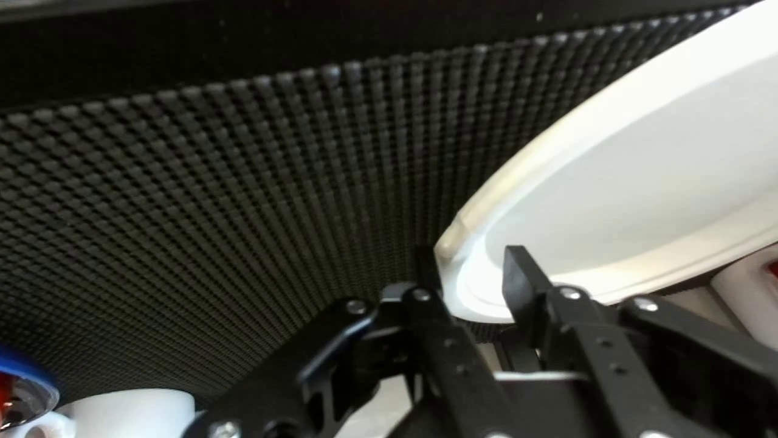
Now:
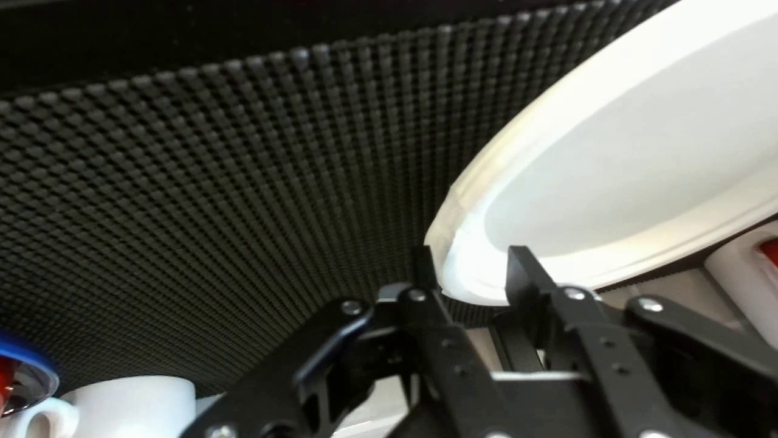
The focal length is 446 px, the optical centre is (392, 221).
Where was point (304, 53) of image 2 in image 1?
[335, 70]
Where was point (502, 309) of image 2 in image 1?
[508, 326]
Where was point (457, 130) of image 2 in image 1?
[481, 149]
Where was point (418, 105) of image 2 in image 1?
[445, 124]
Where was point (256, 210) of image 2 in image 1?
[271, 226]
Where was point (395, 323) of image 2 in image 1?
on the gripper
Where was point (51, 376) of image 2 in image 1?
[51, 391]
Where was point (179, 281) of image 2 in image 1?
[187, 295]
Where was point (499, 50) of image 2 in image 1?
[532, 71]
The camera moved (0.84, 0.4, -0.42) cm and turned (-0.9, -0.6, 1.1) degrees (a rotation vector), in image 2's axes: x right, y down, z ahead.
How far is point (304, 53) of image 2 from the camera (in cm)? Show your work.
Same point in image 1: (335, 70)
Lens distortion: small
Corrected for the turn = (335, 70) rotated by (0.9, 0.6, -1.1) degrees = (336, 63)
Shift in x = 336 − 304 = 32 px
Pixels from centre = 336 − 392 = -56 px
Depth = (focal length × move right − pixels from centre × move ahead) / shift = (446 × 0.84 − (-56) × (-0.42)) / 32 = (374.64 − 23.52) / 32 = 351.12 / 32 = 11.0 cm
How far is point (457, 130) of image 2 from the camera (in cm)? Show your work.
Same point in image 1: (481, 149)
Lens distortion: small
Corrected for the turn = (481, 149) rotated by (0.9, 0.6, -1.1) degrees = (485, 140)
Shift in x = 485 − 457 = 28 px
Pixels from centre = 485 − 392 = 93 px
Depth = (focal length × move right − pixels from centre × move ahead) / shift = (446 × 0.84 − 93 × (-0.42)) / 28 = (374.64 − (-39.06)) / 28 = 413.7 / 28 = 14.8 cm
